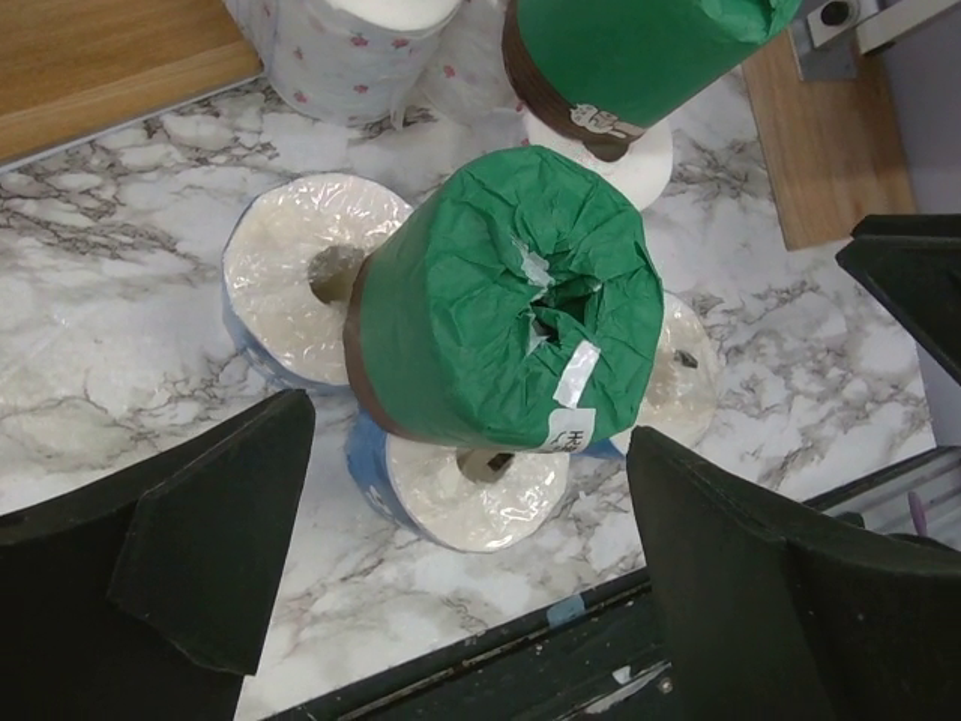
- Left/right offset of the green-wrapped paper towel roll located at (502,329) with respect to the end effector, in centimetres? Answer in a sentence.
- Compared with the fingertips, the green-wrapped paper towel roll located at (502,329) sits off to the side by 1.2 cm right.
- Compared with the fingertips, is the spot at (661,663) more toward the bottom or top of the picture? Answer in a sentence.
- The spot at (661,663) is closer to the bottom edge than the fingertips.
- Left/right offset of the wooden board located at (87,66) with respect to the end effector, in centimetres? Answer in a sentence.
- Compared with the fingertips, the wooden board located at (87,66) sits off to the side by 22.3 cm left.
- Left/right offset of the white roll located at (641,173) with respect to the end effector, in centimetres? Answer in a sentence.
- Compared with the fingertips, the white roll located at (641,173) sits off to the side by 10.7 cm right.
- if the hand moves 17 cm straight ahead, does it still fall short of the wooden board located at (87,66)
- yes
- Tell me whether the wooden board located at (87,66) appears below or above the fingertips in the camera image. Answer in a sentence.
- In the camera image, the wooden board located at (87,66) is above the fingertips.
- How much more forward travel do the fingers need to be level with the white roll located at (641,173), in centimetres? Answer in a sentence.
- In the pointing direction, the distance still to close between the jaws and the white roll located at (641,173) is 25.2 cm.
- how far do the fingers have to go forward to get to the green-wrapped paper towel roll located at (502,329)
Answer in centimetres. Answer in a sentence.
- The forward offset of the green-wrapped paper towel roll located at (502,329) from the gripper's fingertips along the gripper's axis is 5.6 cm.
